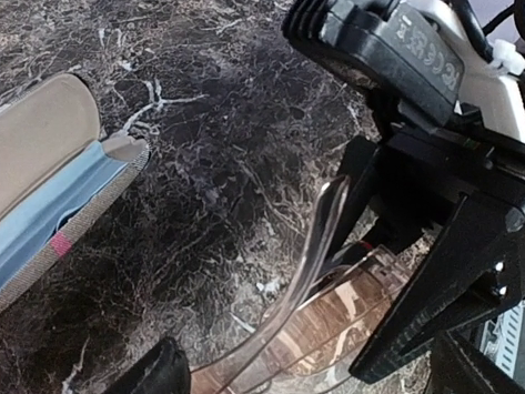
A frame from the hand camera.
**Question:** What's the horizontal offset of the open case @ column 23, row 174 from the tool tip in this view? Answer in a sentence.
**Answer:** It comes to 7.0 inches to the left.

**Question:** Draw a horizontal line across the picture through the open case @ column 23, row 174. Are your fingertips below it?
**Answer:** Yes.

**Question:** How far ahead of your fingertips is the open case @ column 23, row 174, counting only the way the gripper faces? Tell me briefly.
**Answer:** 4.3 inches more.

